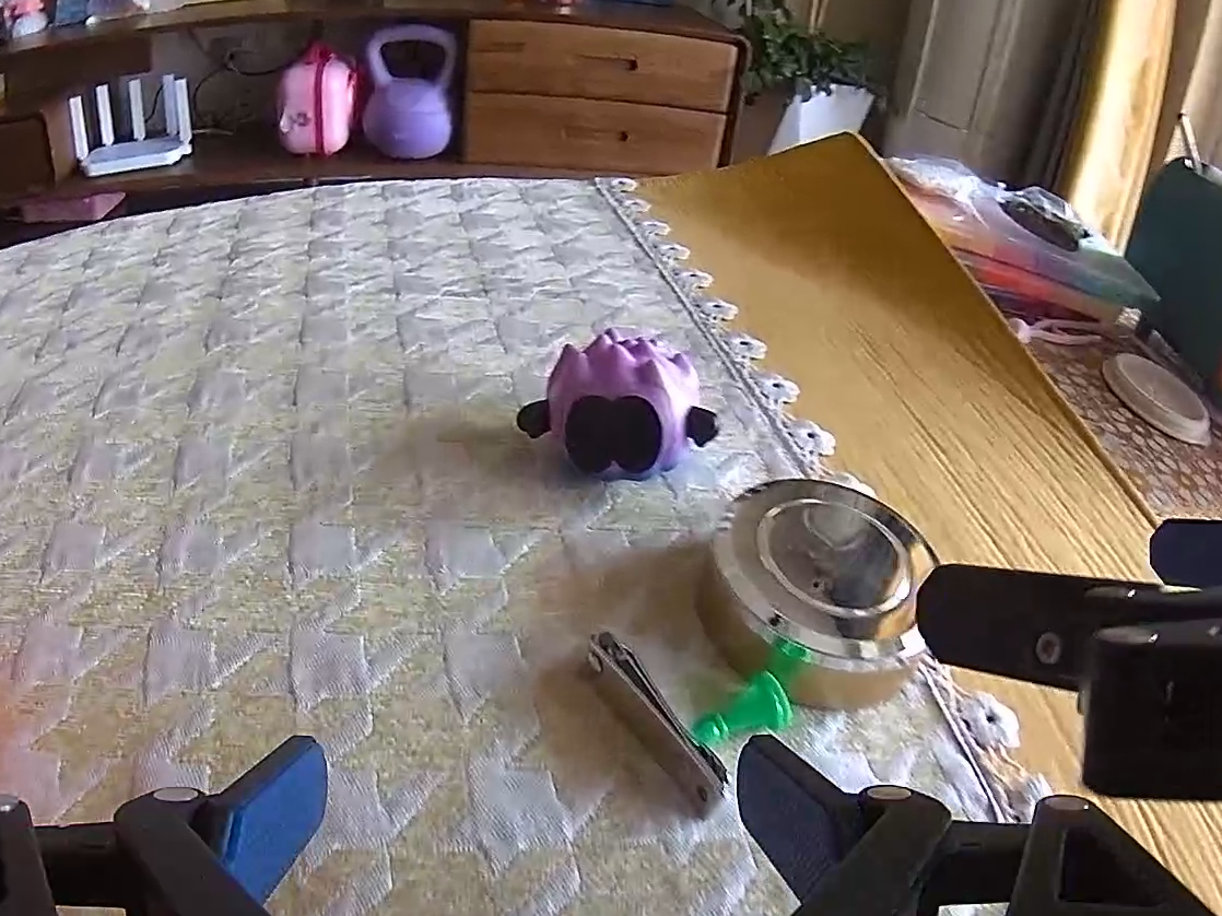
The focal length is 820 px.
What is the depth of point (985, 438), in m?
0.336
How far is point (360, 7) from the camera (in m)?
1.278
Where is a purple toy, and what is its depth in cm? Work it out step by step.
Location: (618, 404)
Edge pixels: (556, 361), (687, 447)
Size in pixels = √((687 − 556)² + (447 − 361)²) = 157 px
True size ≈ 5.2 cm
Depth = focal length × true size / size in pixels = 820 × 5.2 / 157 = 27.2 cm
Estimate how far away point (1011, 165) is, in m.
1.347
